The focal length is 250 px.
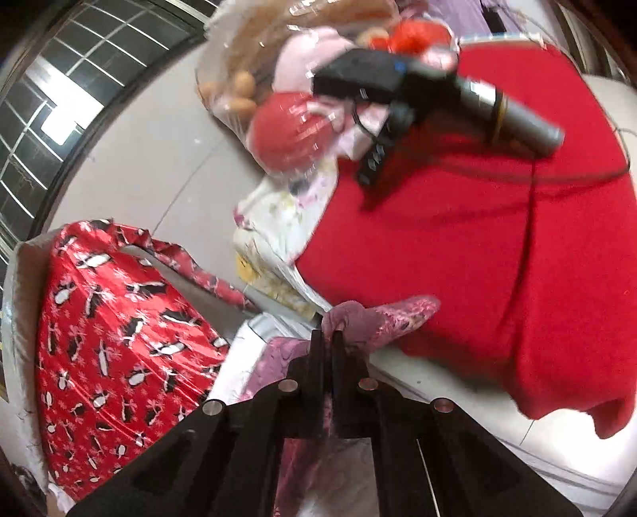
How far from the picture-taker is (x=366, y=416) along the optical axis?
6.7cm

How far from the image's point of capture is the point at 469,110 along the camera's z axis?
0.487 ft

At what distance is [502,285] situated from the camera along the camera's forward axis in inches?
5.11

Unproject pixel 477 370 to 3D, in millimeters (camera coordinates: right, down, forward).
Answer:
(119, 76, 150)

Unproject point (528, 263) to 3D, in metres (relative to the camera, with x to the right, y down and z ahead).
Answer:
(0.133, -0.005, 0.117)

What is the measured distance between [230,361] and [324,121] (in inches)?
13.62

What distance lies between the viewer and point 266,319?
28.6cm

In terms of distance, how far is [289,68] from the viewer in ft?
0.87

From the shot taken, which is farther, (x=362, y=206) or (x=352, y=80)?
(x=362, y=206)

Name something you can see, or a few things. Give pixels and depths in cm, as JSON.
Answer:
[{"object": "red penguin-print fabric", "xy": [120, 338], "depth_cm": 24.5}, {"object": "red blanket", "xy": [498, 259], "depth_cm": 13.6}]

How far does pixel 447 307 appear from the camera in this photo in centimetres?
16.2

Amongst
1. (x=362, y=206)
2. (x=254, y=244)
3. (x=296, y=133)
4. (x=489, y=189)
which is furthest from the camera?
(x=254, y=244)

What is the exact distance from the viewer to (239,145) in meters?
0.54

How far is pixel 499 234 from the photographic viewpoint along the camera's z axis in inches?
5.43

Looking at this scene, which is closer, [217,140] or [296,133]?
[296,133]

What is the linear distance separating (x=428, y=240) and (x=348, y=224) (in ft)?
0.34

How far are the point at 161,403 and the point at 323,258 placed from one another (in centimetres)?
34.2

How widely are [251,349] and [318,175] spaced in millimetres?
256
